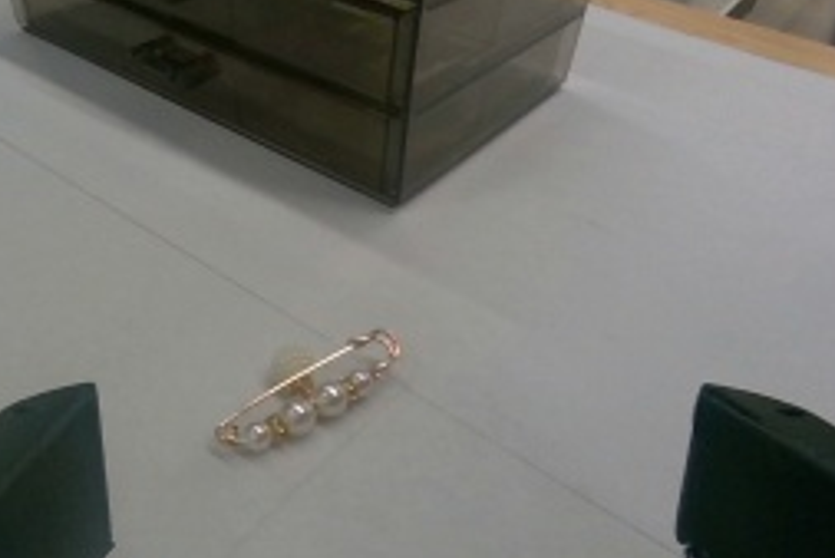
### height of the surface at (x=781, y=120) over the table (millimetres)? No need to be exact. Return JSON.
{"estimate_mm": 0}

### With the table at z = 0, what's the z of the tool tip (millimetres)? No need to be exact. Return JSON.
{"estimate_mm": 66}

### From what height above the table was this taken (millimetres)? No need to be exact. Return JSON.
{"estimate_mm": 155}

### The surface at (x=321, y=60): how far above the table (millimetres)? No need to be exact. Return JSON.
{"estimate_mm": 44}

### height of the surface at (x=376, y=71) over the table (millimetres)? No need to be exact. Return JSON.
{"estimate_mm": 47}

